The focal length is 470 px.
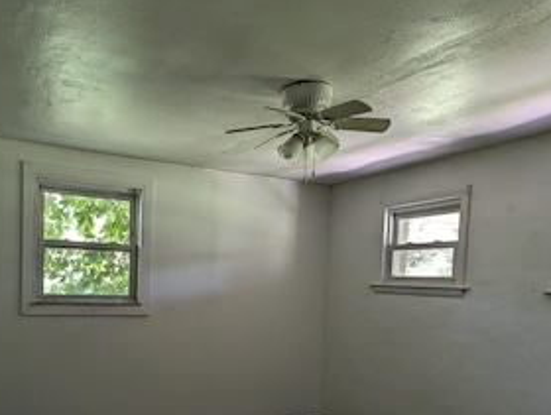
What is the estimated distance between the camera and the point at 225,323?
4.13 metres

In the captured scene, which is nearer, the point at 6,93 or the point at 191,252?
the point at 6,93

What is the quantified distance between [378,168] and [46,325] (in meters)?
2.99

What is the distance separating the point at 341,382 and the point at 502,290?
1.77 m

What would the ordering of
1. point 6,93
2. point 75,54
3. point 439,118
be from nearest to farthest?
point 75,54
point 6,93
point 439,118

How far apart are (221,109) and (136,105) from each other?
1.58 ft

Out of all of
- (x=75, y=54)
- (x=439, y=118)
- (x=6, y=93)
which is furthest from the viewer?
(x=439, y=118)

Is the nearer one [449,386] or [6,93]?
[6,93]

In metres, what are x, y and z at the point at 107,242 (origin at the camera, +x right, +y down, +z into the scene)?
(-1.37, 0.30, 3.70)

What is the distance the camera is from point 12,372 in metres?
3.12

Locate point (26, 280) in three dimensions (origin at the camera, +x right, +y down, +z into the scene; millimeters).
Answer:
(-1851, 545, 3276)

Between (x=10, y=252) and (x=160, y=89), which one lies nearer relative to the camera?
(x=160, y=89)

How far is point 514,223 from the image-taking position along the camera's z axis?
3339 mm

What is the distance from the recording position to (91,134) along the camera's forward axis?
3.28 meters

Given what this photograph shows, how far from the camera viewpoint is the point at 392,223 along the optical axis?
14.1 feet

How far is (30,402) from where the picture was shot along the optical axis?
3.16 m

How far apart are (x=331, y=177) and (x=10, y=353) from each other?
10.3ft

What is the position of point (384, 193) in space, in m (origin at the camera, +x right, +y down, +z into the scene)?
(0.91, -0.06, 4.34)

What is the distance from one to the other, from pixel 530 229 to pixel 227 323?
2404 millimetres

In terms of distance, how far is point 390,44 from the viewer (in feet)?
7.24

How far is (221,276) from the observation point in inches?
164

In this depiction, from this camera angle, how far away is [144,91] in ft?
8.49

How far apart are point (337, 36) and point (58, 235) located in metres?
2.54
